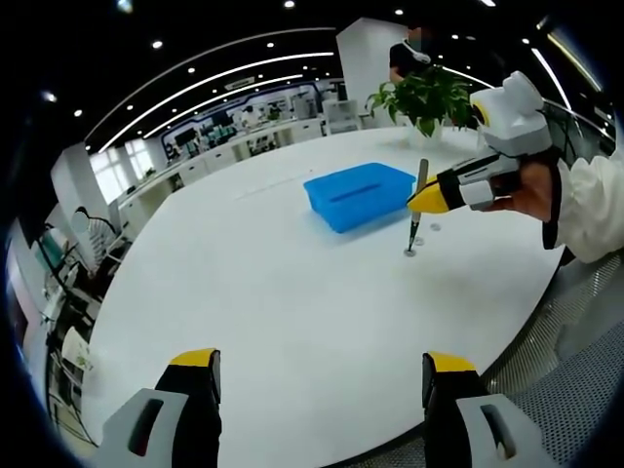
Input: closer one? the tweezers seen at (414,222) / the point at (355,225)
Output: the tweezers seen at (414,222)
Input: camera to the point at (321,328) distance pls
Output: 0.201 m
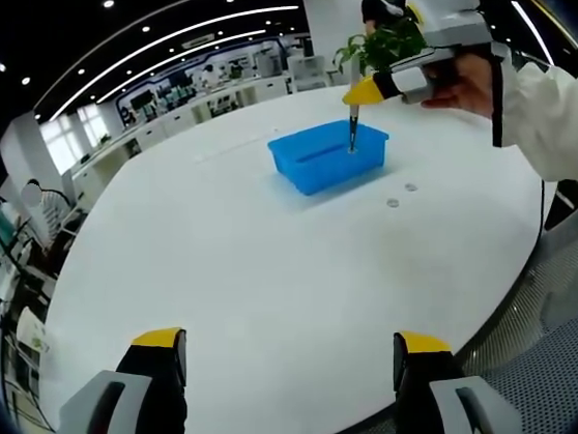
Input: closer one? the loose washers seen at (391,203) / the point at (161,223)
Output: the loose washers seen at (391,203)
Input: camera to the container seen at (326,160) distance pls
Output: 0.286 m
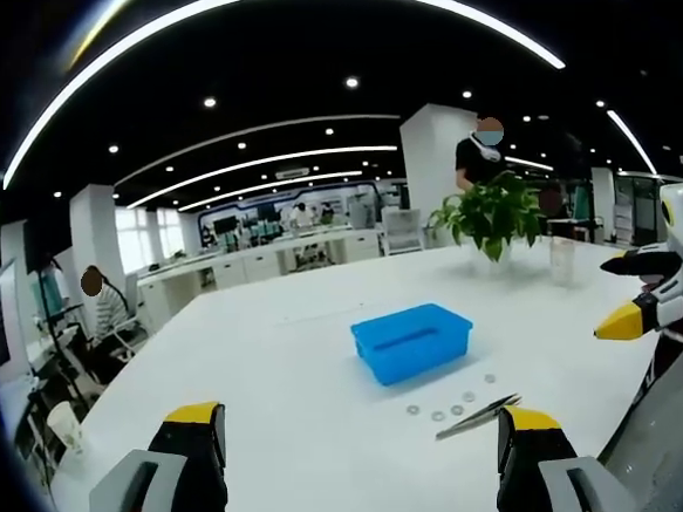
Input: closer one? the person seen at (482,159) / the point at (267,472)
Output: the point at (267,472)
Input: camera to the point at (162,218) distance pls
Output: 4.672 m
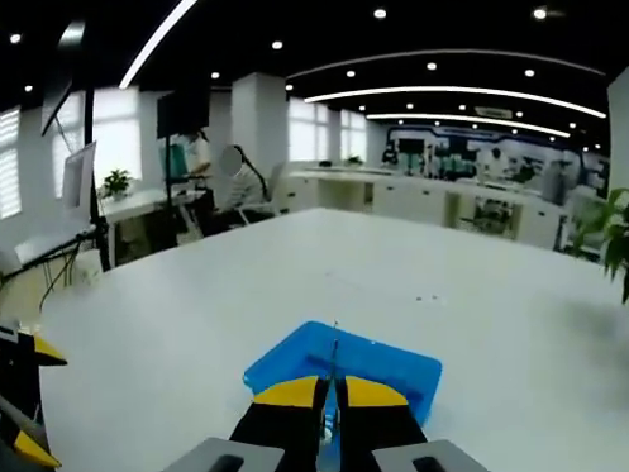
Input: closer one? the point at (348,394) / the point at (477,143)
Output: the point at (348,394)
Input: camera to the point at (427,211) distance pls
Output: 2.521 m
